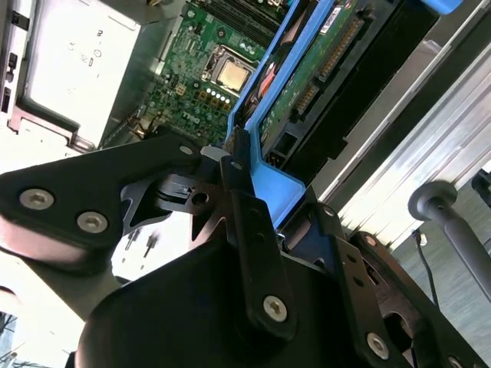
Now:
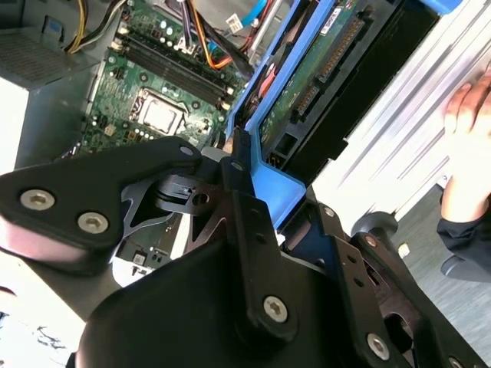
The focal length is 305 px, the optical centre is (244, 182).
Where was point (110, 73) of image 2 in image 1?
[189, 28]
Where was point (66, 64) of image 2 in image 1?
[154, 13]
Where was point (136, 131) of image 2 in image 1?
[208, 91]
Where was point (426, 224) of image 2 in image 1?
hidden
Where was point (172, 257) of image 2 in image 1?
hidden
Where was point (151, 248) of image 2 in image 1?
hidden
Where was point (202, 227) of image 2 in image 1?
on the gripper
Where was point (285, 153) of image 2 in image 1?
moved
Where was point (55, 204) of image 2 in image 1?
on the gripper
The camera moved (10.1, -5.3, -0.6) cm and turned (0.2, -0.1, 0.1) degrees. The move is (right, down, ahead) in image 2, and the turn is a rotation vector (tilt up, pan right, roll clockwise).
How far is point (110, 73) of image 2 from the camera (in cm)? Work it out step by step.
Same point in image 1: (189, 28)
Lens distortion: small
Corrected for the turn = (189, 28) rotated by (-0.2, 0.1, -0.1) degrees = (189, 29)
Parallax in x = 189 − 110 = 79 px
Pixels from centre = 189 − 244 = -55 px
Depth = (focal length × move right − pixels from centre × move ahead) ÷ parallax = (305 × 10.1 − (-55) × (-0.6)) ÷ 79 = (3080.5 − 33) ÷ 79 = 3047.5 ÷ 79 = 38.6 cm
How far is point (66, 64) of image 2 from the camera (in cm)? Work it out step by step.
Same point in image 1: (154, 13)
Lens distortion: small
Corrected for the turn = (154, 13) rotated by (-0.2, 0.1, -0.1) degrees = (154, 15)
Parallax in x = 154 − 66 = 88 px
Pixels from centre = 154 − 244 = -90 px
Depth = (focal length × move right − pixels from centre × move ahead) ÷ parallax = (305 × 10.1 − (-90) × (-0.6)) ÷ 88 = (3080.5 − 54) ÷ 88 = 3026.5 ÷ 88 = 34.4 cm
